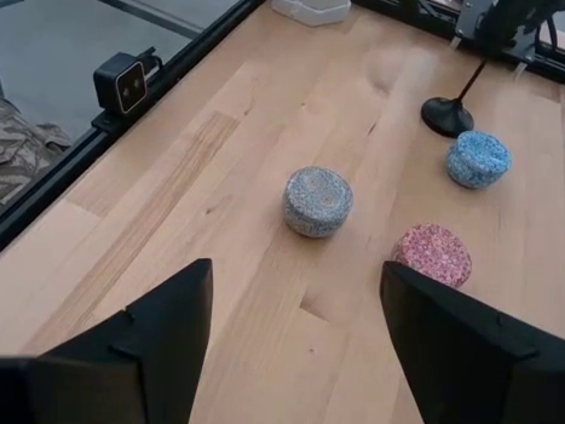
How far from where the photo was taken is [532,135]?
536 millimetres

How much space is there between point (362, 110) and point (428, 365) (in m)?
0.447

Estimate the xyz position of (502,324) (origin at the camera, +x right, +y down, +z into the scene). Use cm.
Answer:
(4.0, 2.0, 7.3)

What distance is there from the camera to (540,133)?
541mm

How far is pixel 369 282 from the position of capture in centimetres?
35.5

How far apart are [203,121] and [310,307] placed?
23.3 cm

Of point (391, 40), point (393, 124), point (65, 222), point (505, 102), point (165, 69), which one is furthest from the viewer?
point (391, 40)

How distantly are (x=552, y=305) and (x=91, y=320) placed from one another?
409mm

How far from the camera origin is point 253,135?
43.4 centimetres

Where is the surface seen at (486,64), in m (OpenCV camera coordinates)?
(0.317, -0.228, 0.623)

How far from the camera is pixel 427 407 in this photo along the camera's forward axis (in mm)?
85

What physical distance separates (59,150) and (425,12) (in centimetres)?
59.6

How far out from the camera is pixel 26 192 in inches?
13.07

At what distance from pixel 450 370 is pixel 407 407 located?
10.28 inches

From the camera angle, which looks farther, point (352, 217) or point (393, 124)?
point (393, 124)

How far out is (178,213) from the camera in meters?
0.357

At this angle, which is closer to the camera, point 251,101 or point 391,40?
point 251,101

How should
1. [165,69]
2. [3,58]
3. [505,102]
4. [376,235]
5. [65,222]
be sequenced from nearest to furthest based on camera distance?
1. [65,222]
2. [376,235]
3. [165,69]
4. [505,102]
5. [3,58]

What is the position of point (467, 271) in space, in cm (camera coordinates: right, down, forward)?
(15.5, 5.0, 33.7)

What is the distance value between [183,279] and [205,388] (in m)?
0.221

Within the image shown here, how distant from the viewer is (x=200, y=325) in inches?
3.57

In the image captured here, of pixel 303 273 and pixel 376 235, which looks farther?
pixel 376 235

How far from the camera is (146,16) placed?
1912 millimetres
